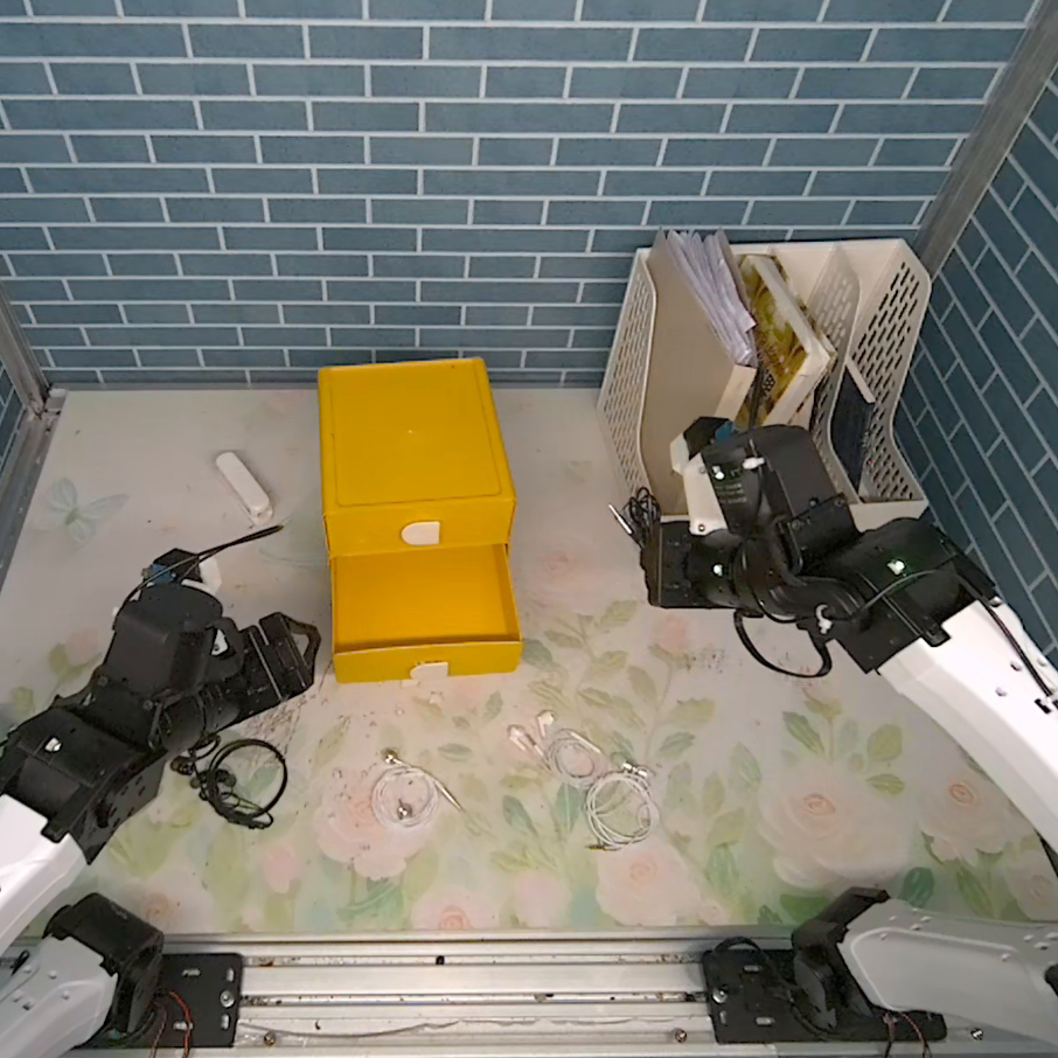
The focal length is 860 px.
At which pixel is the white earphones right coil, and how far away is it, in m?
(620, 809), 0.857 m
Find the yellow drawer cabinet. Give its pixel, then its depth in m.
(417, 461), 0.864 m
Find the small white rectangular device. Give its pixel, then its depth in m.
(250, 491), 1.083 m
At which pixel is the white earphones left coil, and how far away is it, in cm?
(403, 793), 86.7 cm
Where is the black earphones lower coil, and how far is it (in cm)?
(206, 781), 86.8 cm
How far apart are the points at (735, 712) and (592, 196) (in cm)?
61.6
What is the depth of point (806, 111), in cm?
95.8
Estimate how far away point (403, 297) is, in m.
1.150
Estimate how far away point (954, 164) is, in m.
1.005
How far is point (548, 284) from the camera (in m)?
1.140
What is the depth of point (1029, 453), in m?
0.925
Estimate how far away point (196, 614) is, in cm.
58.3
